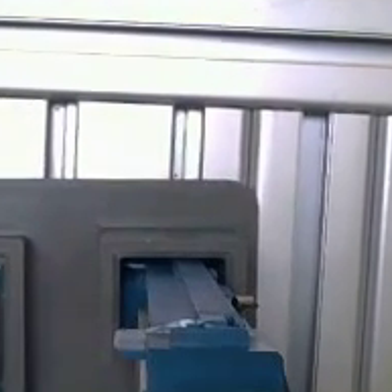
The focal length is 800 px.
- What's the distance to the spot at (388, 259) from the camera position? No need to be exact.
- About 0.26 m.
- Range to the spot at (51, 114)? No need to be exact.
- It's 0.25 m away.
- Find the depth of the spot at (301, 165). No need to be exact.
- 0.26 m.
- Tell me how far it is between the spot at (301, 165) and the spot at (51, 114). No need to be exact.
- ~0.08 m
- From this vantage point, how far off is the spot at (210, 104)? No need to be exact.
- About 0.25 m.
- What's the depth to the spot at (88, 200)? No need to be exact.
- Close to 0.24 m.
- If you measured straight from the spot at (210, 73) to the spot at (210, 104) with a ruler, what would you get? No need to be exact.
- Close to 0.01 m.
